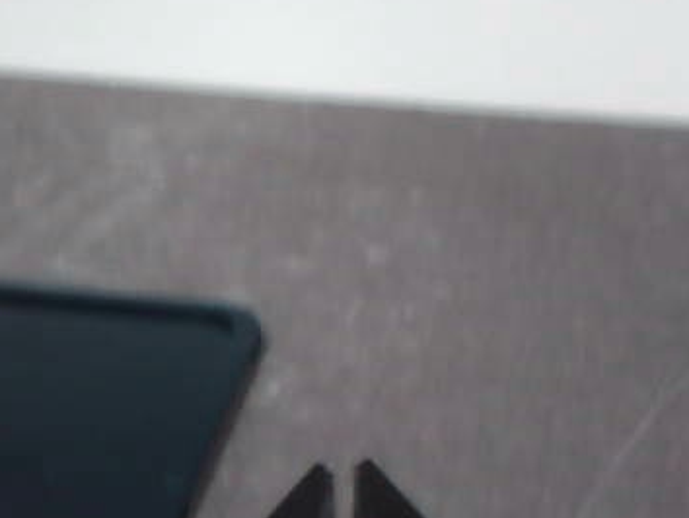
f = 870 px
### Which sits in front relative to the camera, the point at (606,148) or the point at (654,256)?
The point at (654,256).

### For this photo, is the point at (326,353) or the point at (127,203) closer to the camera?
The point at (326,353).

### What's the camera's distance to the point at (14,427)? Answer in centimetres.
Around 33.1 cm.

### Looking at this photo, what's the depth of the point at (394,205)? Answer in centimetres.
Around 53.5 cm.

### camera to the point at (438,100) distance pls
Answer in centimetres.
Around 71.4 cm.

